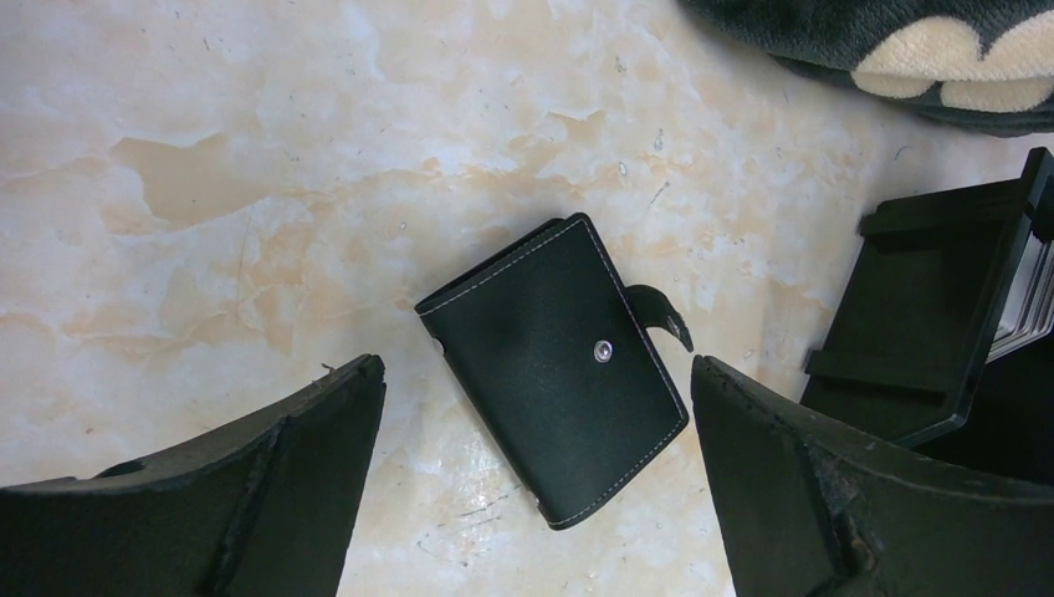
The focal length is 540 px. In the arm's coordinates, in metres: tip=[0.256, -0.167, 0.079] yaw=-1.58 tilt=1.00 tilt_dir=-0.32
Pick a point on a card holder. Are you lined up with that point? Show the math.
Card holder: pixel (536, 322)
Going straight down, the gripper lands at: (479, 359)
Offset right in the picture ≈ 0.022 m
Offset up in the picture ≈ 0.014 m
Picture right, in the arm's axes = (cos(yaw), sin(yaw)) = (cos(-1.58), sin(-1.58)) = (-0.009, -1.000)
Picture up, in the arm's axes = (-sin(yaw), cos(yaw)) = (1.000, -0.009)
Move = offset right × picture right + offset up × picture up = 0.022 × (-0.009, -1.000) + 0.014 × (1.000, -0.009) = (0.014, -0.022) m
Goal = tip + move = (0.256, -0.167) + (0.014, -0.022) = (0.270, -0.189) m
Distance to move = √(0.014² + (-0.022)²) = 0.026 m
Lined up (within 0.02 m)? 0.026 ≥ 0.02, so no
